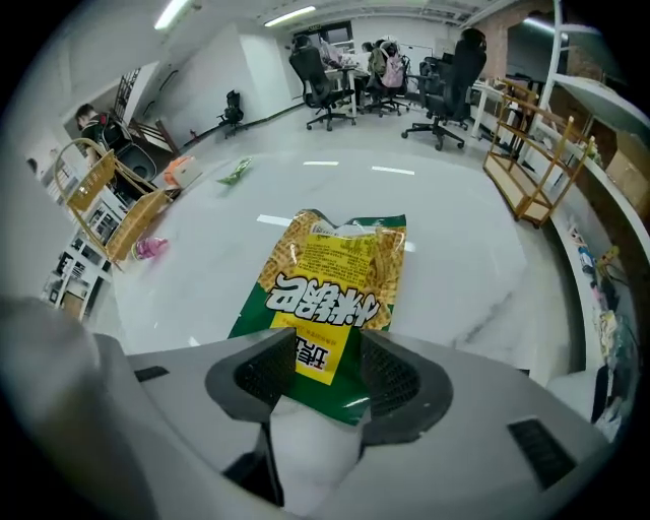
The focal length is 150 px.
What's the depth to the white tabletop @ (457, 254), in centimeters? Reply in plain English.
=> I'd say 13.3 centimetres.
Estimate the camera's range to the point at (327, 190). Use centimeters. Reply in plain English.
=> Maybe 20.8 centimetres.
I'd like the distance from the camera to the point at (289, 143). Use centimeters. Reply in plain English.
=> It's about 156.4 centimetres away.
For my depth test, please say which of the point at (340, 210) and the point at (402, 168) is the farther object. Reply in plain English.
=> The point at (402, 168), it's more distant.
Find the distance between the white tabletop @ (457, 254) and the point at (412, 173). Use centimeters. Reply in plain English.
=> About 14.9 centimetres.
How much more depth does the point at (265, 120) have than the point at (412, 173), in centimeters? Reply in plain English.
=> Something like 280.4 centimetres.
